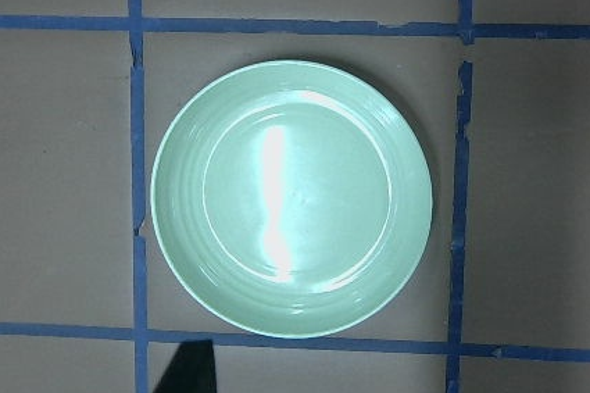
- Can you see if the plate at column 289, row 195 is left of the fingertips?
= Yes.
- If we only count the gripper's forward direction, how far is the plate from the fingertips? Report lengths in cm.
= 32.0
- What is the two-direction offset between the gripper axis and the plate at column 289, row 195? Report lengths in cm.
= 6.3 to the left, 3.2 down
